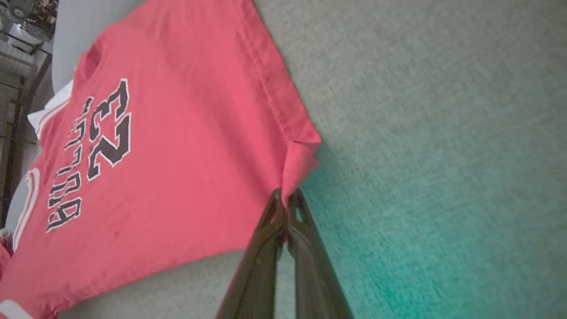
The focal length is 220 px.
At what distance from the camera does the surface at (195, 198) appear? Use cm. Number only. 13.9
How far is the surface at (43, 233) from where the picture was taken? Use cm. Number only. 23.5
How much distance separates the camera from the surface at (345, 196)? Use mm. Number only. 109
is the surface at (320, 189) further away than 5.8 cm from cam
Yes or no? yes
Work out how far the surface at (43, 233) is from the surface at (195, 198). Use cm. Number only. 24.3
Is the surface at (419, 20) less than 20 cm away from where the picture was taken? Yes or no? yes
